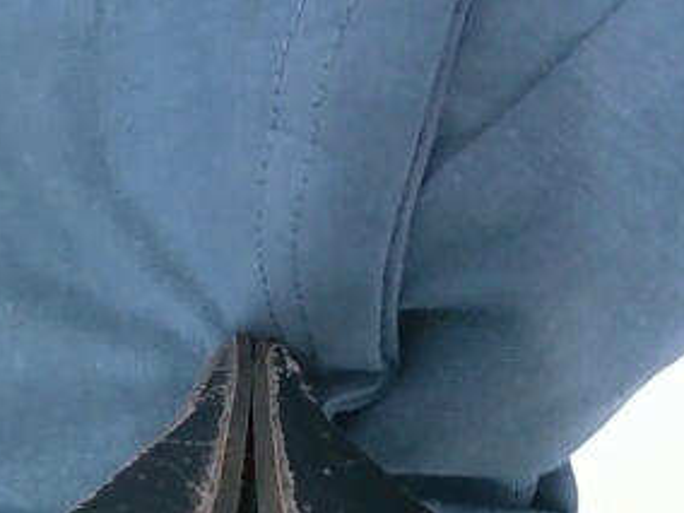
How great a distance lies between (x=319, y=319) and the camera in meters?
0.132

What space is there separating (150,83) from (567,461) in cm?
8.1

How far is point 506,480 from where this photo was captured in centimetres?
13.6

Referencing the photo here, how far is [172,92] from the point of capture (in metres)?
0.134

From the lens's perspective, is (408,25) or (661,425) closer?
(408,25)

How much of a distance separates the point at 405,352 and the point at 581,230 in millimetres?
30

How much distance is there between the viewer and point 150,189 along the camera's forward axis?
0.449ft

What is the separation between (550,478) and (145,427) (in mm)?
61

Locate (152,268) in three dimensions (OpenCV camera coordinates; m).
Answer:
(-0.029, 0.002, 0.140)

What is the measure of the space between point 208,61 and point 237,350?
41mm

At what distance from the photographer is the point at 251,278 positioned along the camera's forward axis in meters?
0.132

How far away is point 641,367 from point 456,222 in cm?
3.2

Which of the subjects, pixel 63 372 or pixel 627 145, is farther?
pixel 63 372

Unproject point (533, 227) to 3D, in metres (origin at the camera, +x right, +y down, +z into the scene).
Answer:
(0.025, -0.004, 0.125)

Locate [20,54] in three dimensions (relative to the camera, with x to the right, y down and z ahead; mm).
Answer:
(-50, -31, 140)

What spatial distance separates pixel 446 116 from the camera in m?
0.127

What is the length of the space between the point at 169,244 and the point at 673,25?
0.074 meters

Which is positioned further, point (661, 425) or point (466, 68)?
point (661, 425)

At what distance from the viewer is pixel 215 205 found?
0.436ft

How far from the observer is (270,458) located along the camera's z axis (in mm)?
99

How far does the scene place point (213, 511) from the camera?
83mm
